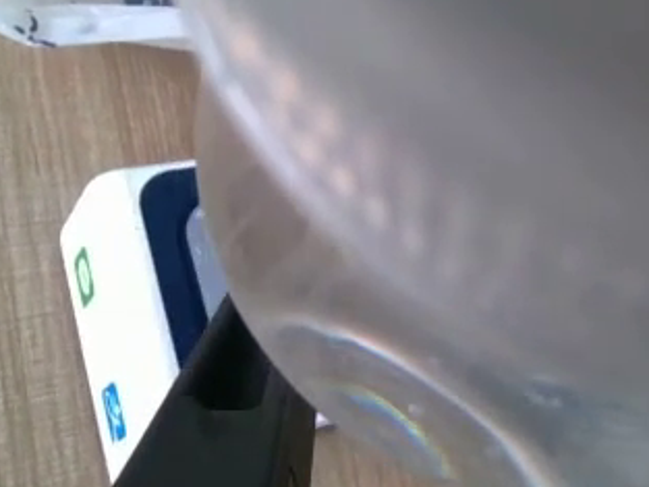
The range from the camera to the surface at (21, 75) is 28 centimeters.
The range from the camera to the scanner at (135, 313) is 21 centimeters.
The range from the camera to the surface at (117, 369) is 22 centimeters.
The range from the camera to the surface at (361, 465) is 27 centimeters.
